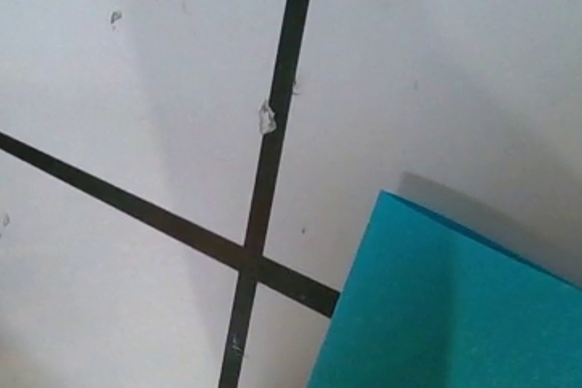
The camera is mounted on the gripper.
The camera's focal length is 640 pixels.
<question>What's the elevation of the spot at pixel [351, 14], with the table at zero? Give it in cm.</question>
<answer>0.0 centimetres</answer>
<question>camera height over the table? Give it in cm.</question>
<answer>6.7 centimetres</answer>
